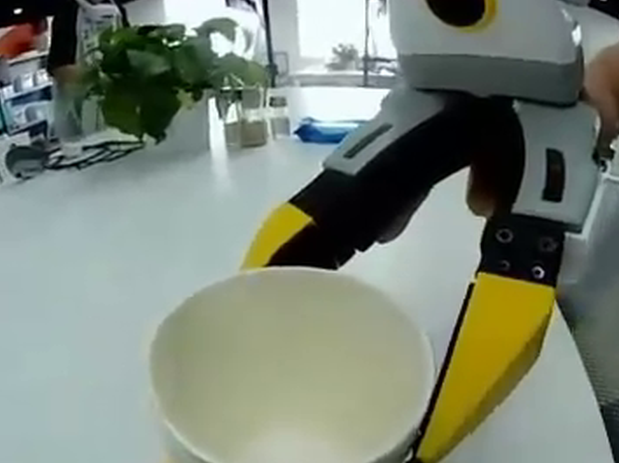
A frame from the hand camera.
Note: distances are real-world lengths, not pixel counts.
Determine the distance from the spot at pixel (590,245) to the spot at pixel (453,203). It's about 40.4 cm.
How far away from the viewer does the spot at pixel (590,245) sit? It's roughly 8.8 cm from the lens.
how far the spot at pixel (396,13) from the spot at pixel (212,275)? Somewhere around 26.8 cm.
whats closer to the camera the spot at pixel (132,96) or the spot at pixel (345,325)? Looks like the spot at pixel (345,325).
